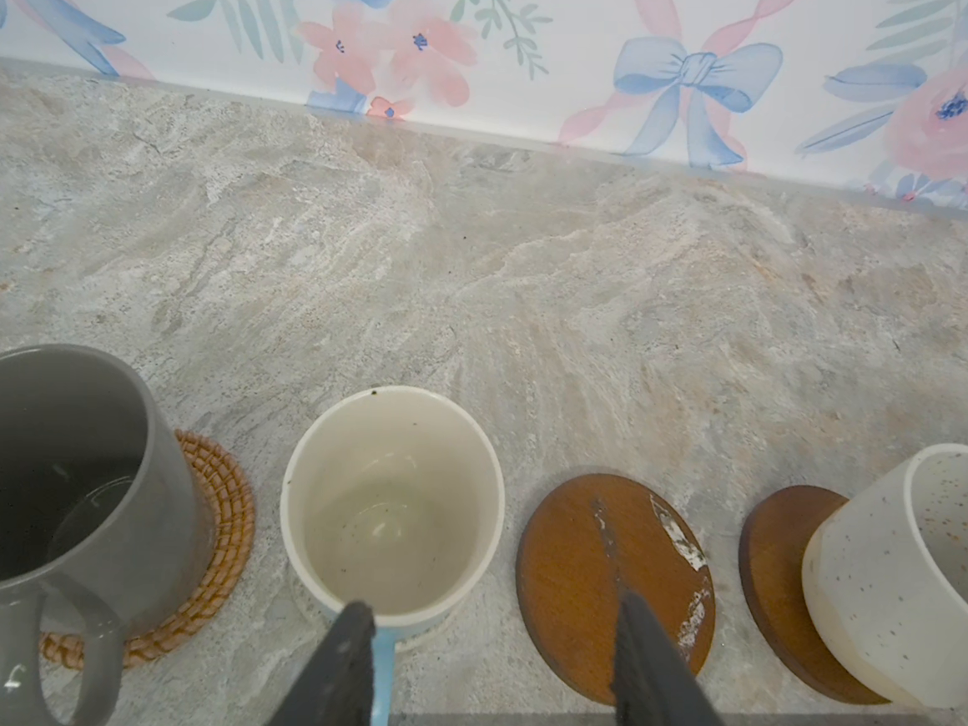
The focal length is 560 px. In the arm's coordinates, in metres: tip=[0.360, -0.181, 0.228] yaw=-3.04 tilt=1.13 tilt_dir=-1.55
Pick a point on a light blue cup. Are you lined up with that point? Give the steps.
Light blue cup: at (390, 504)
Spot straight below the gripper: (397, 723)
Error right in the image ≈ -0.013 m
Error up in the image ≈ 0.090 m
Image right, in the arm's axes = (cos(yaw), sin(yaw)) = (cos(-3.04), sin(-3.04)) = (-0.995, -0.101)
Image up, in the arm's axes = (-sin(yaw), cos(yaw)) = (0.101, -0.995)
Move = error right * image right + error up * image up = -0.013 * (-0.995, -0.101) + 0.090 * (0.101, -0.995) = (0.022, -0.088) m
Goal = tip + move = (0.360, -0.181) + (0.022, -0.088) = (0.382, -0.269) m
Distance to move = sqrt(0.022^2 + (-0.088)^2) = 0.091 m
Lined up (within 0.02 m)? 0.091 >= 0.02, so no
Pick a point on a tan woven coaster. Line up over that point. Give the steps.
Tan woven coaster: at (227, 540)
Spot straight below the gripper: (397, 723)
Error right in the image ≈ -0.093 m
Error up in the image ≈ 0.072 m
Image right, in the arm's axes = (cos(yaw), sin(yaw)) = (cos(-3.04), sin(-3.04)) = (-0.995, -0.101)
Image up, in the arm's axes = (-sin(yaw), cos(yaw)) = (0.101, -0.995)
Move = error right * image right + error up * image up = -0.093 * (-0.995, -0.101) + 0.072 * (0.101, -0.995) = (0.100, -0.062) m
Goal = tip + move = (0.360, -0.181) + (0.100, -0.062) = (0.460, -0.243) m
Distance to move = sqrt(0.100^2 + (-0.062)^2) = 0.118 m
Lined up before moving (within 0.02 m)? 0.118 >= 0.02, so no
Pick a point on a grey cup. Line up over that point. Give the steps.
Grey cup: at (18, 480)
Spot straight below the gripper: (397, 723)
Error right in the image ≈ -0.167 m
Error up in the image ≈ 0.073 m
Image right, in the arm's axes = (cos(yaw), sin(yaw)) = (cos(-3.04), sin(-3.04)) = (-0.995, -0.101)
Image up, in the arm's axes = (-sin(yaw), cos(yaw)) = (0.101, -0.995)
Move = error right * image right + error up * image up = -0.167 * (-0.995, -0.101) + 0.073 * (0.101, -0.995) = (0.174, -0.056) m
Goal = tip + move = (0.360, -0.181) + (0.174, -0.056) = (0.534, -0.237) m
Distance to move = sqrt(0.174^2 + (-0.056)^2) = 0.183 m
Lined up before moving (within 0.02 m)? 0.183 >= 0.02, so no
